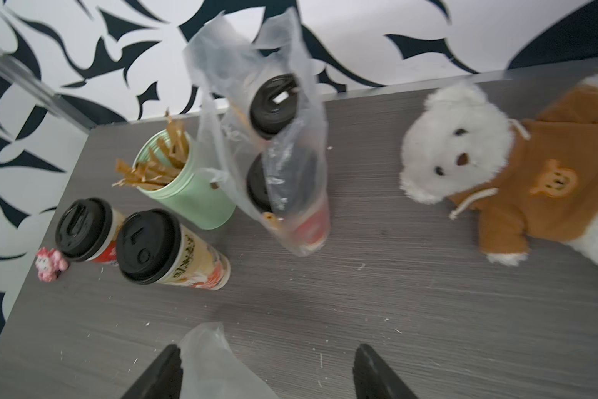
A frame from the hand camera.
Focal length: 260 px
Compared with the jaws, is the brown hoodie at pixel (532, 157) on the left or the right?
right
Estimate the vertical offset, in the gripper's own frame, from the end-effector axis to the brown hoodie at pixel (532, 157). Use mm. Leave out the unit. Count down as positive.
-7
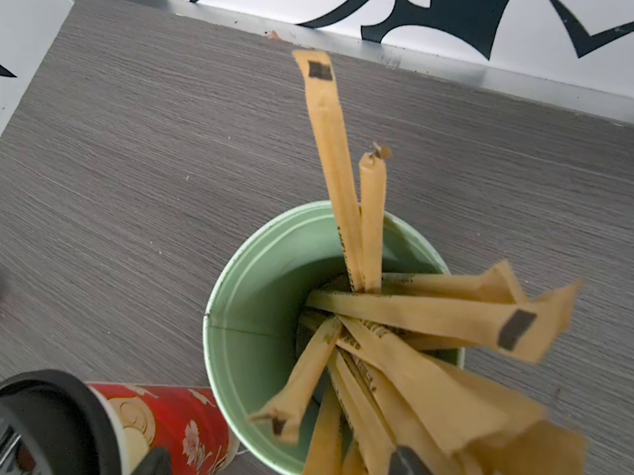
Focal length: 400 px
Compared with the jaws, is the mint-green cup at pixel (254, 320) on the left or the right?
left
